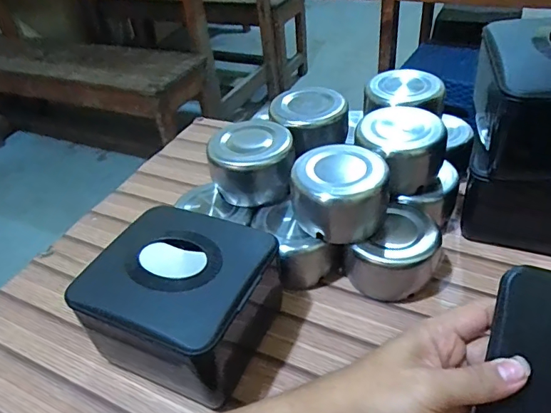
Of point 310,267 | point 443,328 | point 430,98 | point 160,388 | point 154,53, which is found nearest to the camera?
point 443,328

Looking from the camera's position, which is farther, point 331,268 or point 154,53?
point 154,53

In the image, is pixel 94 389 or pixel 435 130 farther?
pixel 435 130

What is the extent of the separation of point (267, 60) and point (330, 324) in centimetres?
192.0

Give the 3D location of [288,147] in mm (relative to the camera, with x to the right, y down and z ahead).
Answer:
(12, -54, 422)

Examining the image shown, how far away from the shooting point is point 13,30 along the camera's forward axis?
2006 millimetres

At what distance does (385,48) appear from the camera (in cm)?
145.5

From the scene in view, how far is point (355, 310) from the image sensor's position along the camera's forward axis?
0.401 m

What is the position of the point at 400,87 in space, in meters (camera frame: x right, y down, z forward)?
(0.132, -0.125, 0.479)

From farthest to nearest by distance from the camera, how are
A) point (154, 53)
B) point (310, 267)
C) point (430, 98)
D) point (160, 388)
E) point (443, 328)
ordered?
1. point (154, 53)
2. point (430, 98)
3. point (310, 267)
4. point (160, 388)
5. point (443, 328)

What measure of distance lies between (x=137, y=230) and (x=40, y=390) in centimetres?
15.0

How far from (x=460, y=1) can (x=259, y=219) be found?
1.125 m

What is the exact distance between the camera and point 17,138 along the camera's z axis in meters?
2.146

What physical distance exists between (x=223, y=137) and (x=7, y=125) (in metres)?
2.248

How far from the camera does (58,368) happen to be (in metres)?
0.380

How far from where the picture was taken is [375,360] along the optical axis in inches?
11.15

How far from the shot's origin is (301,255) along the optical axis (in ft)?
1.319

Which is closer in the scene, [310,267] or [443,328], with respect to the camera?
[443,328]

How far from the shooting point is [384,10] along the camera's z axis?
53.99 inches

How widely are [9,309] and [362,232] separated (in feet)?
1.101

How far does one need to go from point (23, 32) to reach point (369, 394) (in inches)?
89.63

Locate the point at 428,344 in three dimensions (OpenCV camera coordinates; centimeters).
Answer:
(9.6, 8.8, 28.8)

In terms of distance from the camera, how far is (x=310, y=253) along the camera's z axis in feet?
1.325
